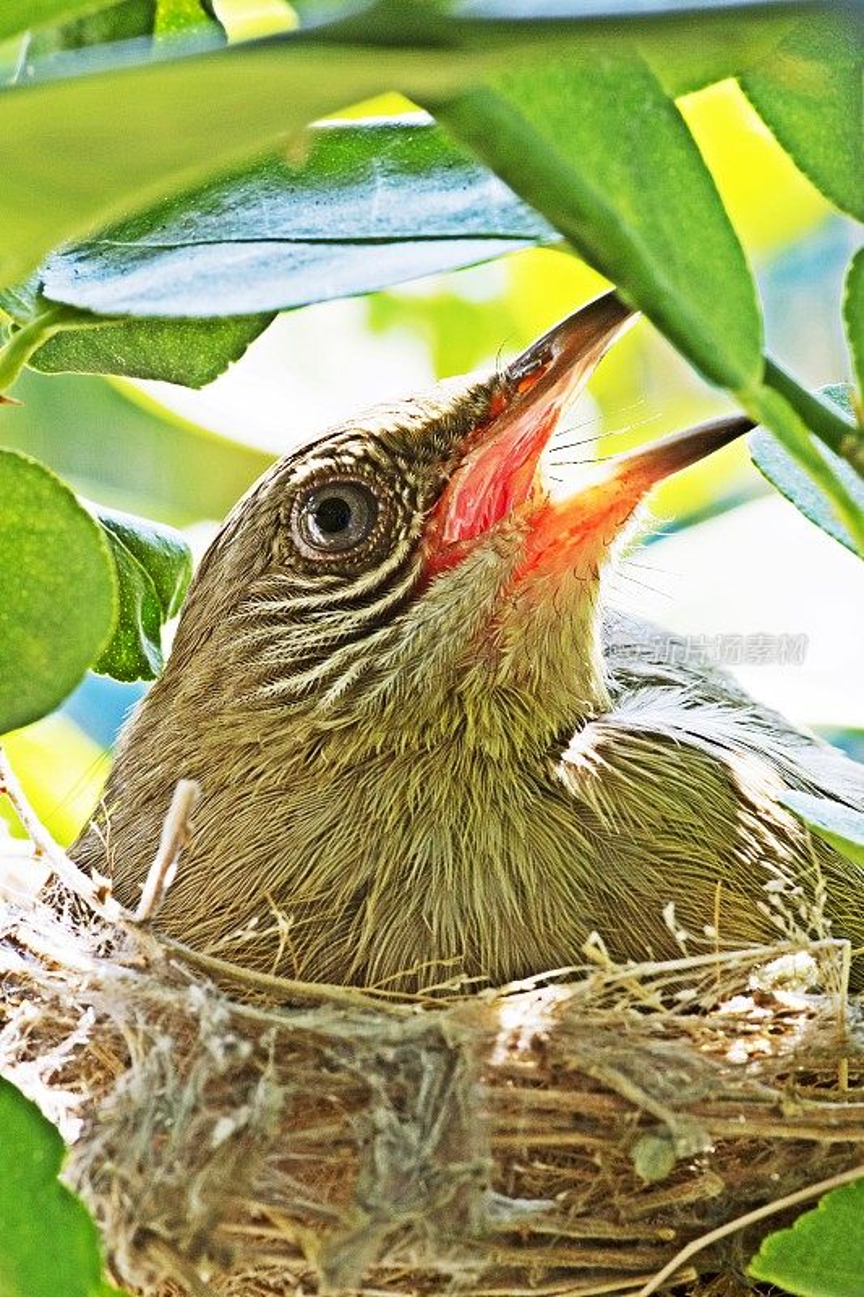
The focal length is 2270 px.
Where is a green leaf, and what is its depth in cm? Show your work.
Position in the image: (302, 231)
Edge pixels: (0, 299), (501, 187)
Apparent size = √((501 - 0)² + (299 - 187)²) = 513 px
True size ≈ 4.0 cm
Distance from the camera = focal length × true size / apparent size = 2270 × 4.0 / 513 = 17.7 cm
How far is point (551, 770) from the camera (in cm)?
25.7
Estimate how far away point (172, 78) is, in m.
0.132
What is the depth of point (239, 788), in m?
0.261
